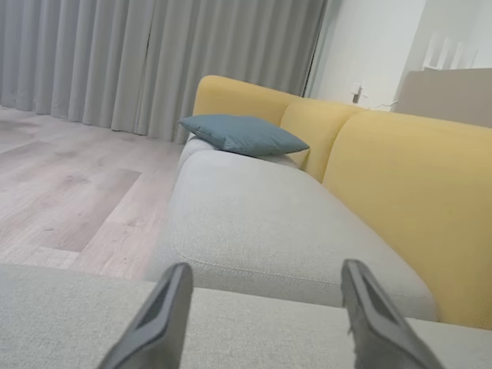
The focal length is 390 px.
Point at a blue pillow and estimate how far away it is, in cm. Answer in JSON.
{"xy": [243, 135], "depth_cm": 173.4}
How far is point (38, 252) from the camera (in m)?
1.194
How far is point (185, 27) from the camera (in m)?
3.366
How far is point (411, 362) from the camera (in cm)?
7.2
